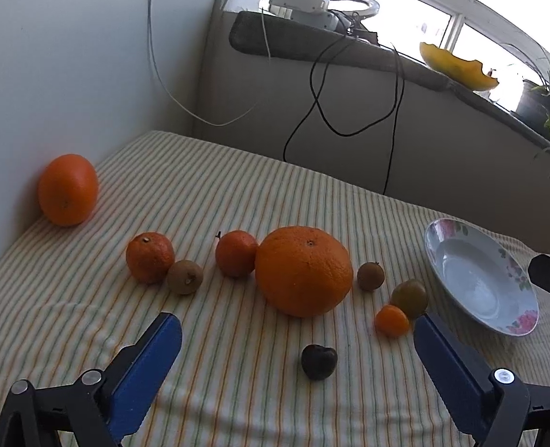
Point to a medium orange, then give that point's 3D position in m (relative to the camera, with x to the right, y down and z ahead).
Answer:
(68, 190), at (-0.181, -0.030, 0.208)

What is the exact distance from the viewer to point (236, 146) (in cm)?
59.9

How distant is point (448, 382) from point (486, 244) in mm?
335

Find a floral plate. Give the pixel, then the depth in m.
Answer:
[481, 277], 0.290 m

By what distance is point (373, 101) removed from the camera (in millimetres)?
493

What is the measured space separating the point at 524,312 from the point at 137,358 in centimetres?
36.2

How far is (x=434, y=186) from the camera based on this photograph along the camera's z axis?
1.873 feet

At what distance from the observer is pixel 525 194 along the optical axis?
51.9cm

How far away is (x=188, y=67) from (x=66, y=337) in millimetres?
469

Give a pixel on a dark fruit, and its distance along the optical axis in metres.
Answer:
(319, 361), 0.169 metres

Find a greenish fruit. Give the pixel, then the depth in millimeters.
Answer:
[410, 297], 225 millimeters

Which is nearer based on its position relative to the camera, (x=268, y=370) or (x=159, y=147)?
(x=268, y=370)

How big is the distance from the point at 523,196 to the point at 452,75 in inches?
13.86

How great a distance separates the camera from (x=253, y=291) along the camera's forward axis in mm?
230

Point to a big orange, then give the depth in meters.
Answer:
(303,270), 0.191 meters

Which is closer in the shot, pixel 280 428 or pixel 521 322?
pixel 280 428

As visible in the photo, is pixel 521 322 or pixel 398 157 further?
pixel 398 157

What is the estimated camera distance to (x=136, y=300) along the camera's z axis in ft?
0.635

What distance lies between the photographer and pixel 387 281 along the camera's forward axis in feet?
0.874

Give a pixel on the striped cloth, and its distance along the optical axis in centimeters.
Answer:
[257, 416], 14.8 centimeters

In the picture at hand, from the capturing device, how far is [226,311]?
8.12 inches

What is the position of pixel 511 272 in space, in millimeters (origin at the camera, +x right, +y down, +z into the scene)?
(303, 61, 283)

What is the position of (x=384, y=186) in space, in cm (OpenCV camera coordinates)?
(23.3, -8.1, 59.5)
